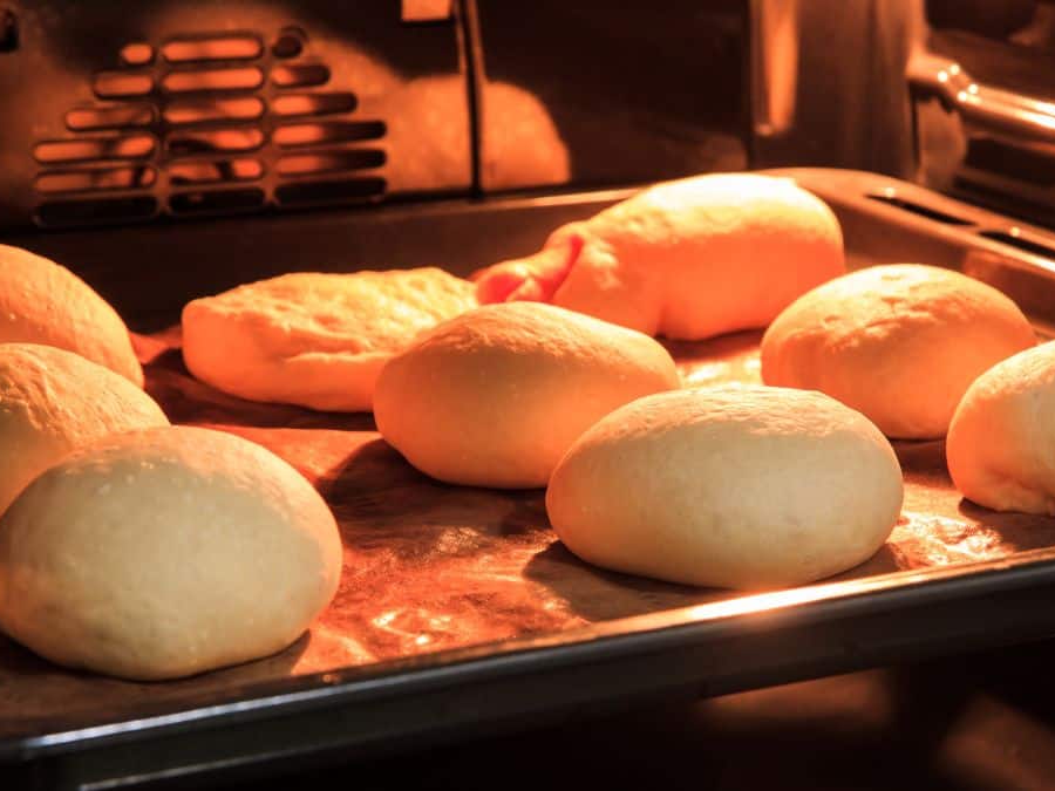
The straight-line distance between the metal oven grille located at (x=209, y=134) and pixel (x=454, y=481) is 22 centimeters.
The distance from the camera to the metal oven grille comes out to 103 centimeters.
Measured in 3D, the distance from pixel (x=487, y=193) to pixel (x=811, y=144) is 16 centimeters.
